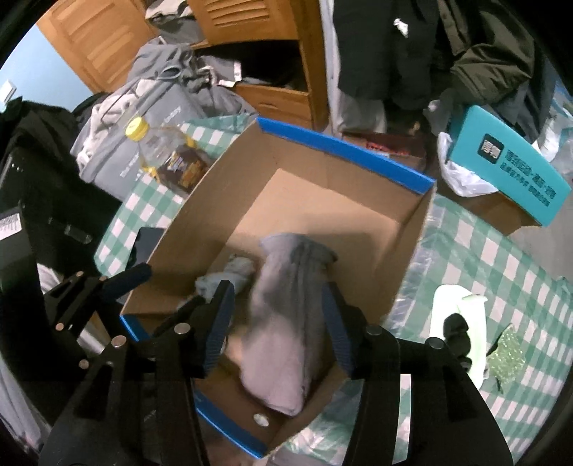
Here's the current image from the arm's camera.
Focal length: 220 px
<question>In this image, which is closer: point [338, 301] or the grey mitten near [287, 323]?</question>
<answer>Point [338, 301] is closer.</answer>
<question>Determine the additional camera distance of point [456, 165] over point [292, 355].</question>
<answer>Roughly 12.4 centimetres.</answer>
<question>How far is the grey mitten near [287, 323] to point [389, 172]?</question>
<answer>It comes to 18.6 centimetres.</answer>
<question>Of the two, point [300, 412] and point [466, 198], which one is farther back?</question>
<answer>My answer is point [466, 198].</answer>
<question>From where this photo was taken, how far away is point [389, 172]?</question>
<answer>About 19.8 centimetres from the camera.</answer>
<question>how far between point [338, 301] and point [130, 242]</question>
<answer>Best guess: 44.1 centimetres.</answer>
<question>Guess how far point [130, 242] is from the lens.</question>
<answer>Close to 38.5 centimetres.</answer>
